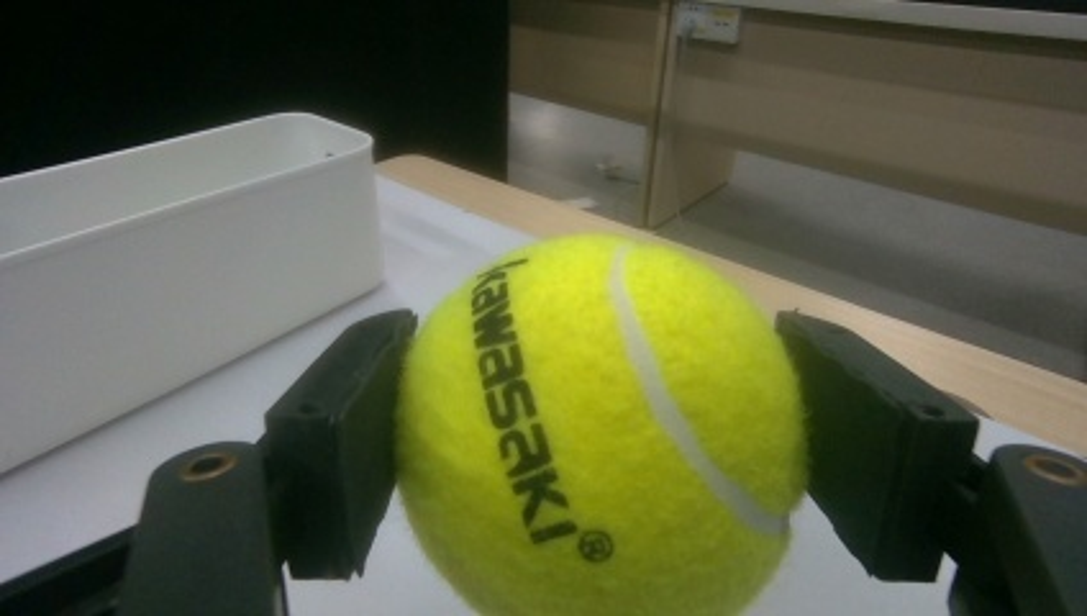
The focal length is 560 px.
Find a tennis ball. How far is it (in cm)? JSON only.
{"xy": [601, 468], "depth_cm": 6.9}
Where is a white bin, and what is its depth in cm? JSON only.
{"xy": [185, 242], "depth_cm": 25.6}
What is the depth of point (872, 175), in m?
1.462
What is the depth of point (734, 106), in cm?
158.3
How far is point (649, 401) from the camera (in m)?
0.070
